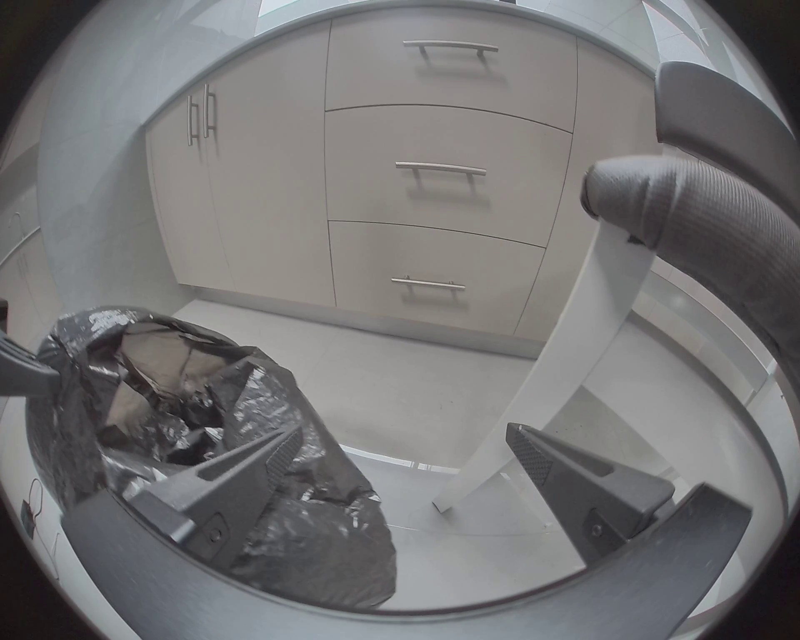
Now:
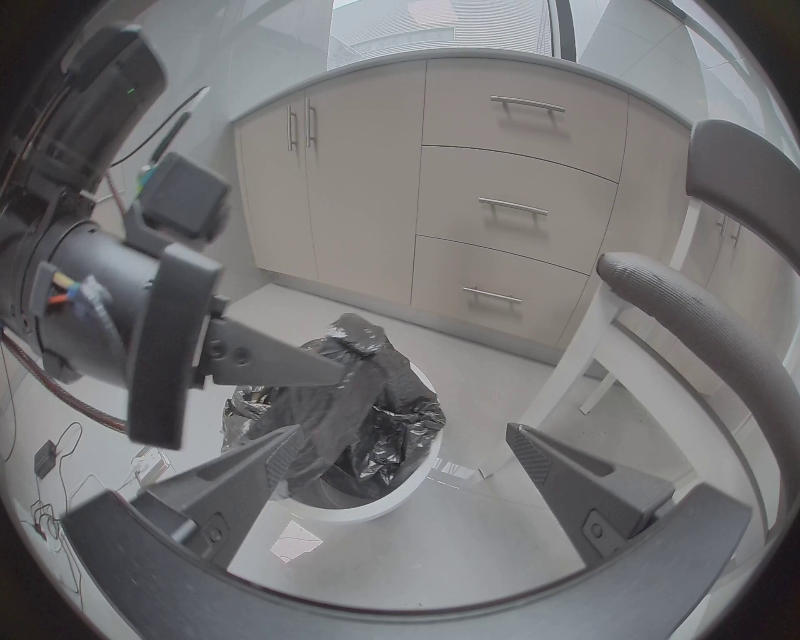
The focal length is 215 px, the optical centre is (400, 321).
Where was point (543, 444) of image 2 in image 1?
on the gripper
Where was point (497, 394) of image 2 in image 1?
[450, 401]
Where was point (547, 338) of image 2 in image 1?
[503, 327]
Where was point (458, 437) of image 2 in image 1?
[406, 464]
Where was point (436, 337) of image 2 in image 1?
[375, 340]
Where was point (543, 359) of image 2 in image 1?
[505, 351]
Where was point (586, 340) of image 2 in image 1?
[569, 354]
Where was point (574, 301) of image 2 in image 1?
[531, 281]
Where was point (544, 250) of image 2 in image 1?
[487, 221]
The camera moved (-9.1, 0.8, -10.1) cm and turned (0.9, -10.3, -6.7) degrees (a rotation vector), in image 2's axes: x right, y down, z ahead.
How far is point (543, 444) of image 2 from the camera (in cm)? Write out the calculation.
In image 1: it moves with the camera, so can't triangulate
Depth ≈ 6.3 cm
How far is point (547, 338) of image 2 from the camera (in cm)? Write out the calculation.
In image 1: (503, 327)
Lens distortion: too large to triangulate
Depth ≈ 54.0 cm
